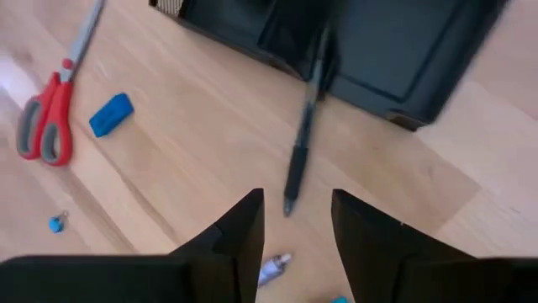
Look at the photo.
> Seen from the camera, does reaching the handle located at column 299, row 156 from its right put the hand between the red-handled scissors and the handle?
No
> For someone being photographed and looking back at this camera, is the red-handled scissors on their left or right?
Right
